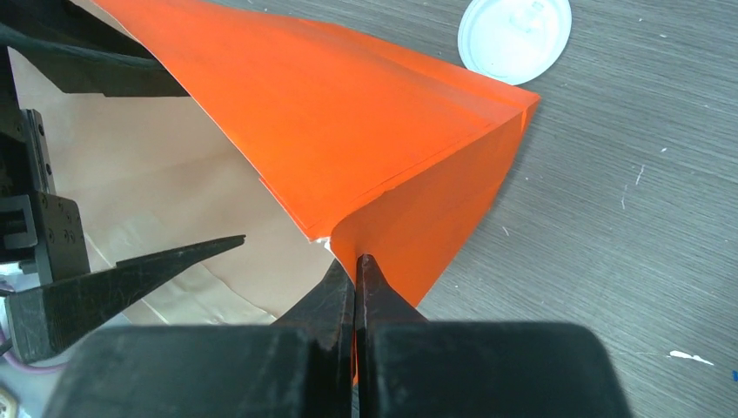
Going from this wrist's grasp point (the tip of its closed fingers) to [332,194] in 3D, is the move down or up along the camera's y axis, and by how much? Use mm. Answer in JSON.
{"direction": "up", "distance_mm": 24}

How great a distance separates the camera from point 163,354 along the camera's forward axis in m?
0.032

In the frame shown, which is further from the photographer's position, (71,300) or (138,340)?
(71,300)

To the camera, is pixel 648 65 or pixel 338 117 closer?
pixel 338 117

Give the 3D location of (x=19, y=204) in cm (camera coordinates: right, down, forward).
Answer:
(-13.7, -0.4, 14.8)

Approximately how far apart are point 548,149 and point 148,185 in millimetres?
320

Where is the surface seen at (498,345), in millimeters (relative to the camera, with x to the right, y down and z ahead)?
(12, 12, 33)

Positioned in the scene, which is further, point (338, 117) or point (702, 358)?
point (702, 358)

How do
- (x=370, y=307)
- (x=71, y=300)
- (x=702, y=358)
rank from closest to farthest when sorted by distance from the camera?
(x=370, y=307)
(x=71, y=300)
(x=702, y=358)

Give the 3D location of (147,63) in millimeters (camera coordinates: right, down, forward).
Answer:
(-102, -71, 176)

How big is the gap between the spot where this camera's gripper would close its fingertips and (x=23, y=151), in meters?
0.158

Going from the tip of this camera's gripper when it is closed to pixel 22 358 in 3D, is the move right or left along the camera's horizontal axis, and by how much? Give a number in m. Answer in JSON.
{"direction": "left", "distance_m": 0.099}

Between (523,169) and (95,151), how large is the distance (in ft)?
1.070

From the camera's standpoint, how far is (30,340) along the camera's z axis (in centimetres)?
11.3

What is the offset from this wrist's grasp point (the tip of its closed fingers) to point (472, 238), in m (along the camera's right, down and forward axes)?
(0.106, 0.005, 0.210)

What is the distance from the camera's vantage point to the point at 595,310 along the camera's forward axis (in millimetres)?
319

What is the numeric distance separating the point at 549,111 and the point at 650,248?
14.0 centimetres

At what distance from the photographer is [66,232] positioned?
6.77 inches

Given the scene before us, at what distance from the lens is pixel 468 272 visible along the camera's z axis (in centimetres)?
36.0

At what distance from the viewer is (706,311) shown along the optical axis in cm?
29.0

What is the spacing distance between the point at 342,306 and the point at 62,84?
0.183m

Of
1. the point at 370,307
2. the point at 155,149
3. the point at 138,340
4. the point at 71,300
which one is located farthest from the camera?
the point at 155,149

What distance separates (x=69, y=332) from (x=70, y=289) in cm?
1.5

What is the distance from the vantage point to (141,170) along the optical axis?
248mm

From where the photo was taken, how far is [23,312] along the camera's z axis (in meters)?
0.113

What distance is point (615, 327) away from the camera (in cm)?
31.3

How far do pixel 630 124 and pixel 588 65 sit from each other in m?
0.060
